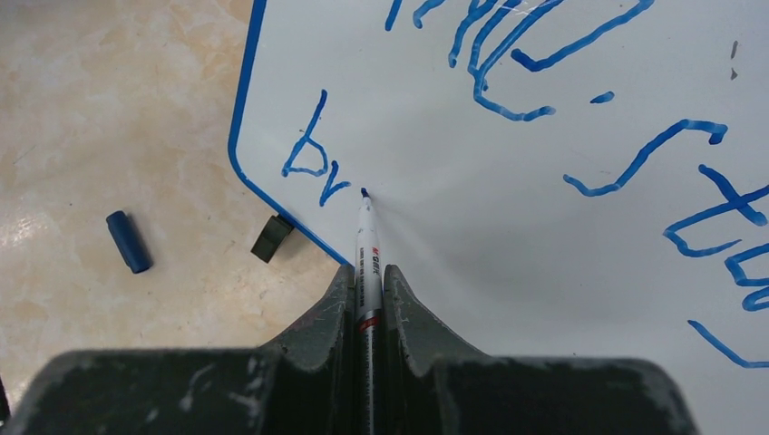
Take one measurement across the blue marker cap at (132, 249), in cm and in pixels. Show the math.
Real size ≈ 4.2 cm
Edge pixels: (114, 213), (143, 271)
Size in pixels = √((143 - 114)² + (271 - 213)²) = 65 px
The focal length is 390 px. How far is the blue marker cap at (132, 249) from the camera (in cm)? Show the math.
Depth = focal length × real size / size in pixels = 390 × 4.2 / 65 = 25.2 cm
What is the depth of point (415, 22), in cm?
14.2
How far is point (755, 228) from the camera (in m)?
0.124
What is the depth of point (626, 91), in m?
0.122
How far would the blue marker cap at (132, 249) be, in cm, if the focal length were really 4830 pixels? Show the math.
Depth = focal length × real size / size in pixels = 4830 × 4.2 / 65 = 312.1 cm
